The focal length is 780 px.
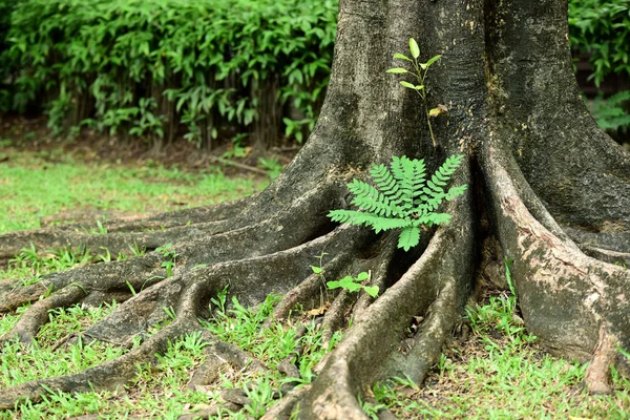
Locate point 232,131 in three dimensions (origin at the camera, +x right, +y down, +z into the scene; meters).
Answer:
(-1.05, -1.00, 9.96)

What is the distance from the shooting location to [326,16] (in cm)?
887

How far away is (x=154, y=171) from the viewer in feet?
31.3

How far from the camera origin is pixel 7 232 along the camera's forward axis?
5996 mm

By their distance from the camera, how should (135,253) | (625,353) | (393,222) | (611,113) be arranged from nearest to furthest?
(625,353)
(393,222)
(135,253)
(611,113)

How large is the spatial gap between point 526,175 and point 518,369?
159cm

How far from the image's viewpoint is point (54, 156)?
10562 mm

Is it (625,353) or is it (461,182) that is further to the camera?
(461,182)

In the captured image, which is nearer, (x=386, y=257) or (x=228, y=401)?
(x=228, y=401)

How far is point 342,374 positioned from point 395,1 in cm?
253

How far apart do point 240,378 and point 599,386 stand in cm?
171

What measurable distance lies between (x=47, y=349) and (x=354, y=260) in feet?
6.05

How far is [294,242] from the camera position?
5.02 metres

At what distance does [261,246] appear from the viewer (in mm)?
5043

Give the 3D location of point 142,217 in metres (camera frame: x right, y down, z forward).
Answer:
(-1.46, 0.07, 6.58)

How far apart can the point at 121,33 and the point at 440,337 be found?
7441 mm

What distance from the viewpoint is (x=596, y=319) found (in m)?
3.73

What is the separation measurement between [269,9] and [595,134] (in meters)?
4.94

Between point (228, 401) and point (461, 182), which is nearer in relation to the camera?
point (228, 401)

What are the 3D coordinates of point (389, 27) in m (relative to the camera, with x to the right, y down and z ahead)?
(0.46, -1.14, 4.86)

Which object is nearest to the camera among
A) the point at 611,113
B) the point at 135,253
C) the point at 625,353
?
the point at 625,353

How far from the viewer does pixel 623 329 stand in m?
3.60

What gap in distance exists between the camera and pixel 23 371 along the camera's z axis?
4.20 meters
